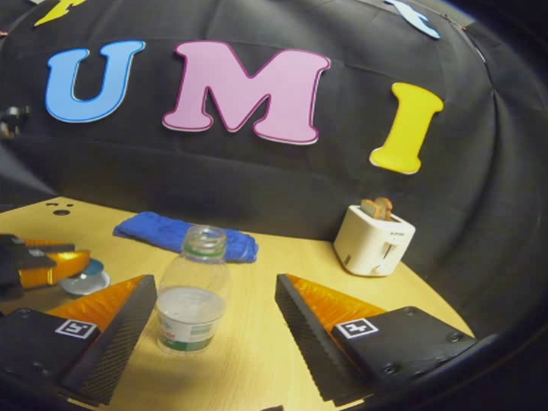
the point at <143, 54> distance to camera - 398 mm
measured depth of the point at <135, 225> - 516 mm
measured depth of the point at <303, 66> - 467 mm
camera depth of the point at <132, 94> - 452 mm
the point at <143, 54> ↔ the point at <357, 160> distance - 674 mm
the point at <201, 142> z-depth - 546 mm
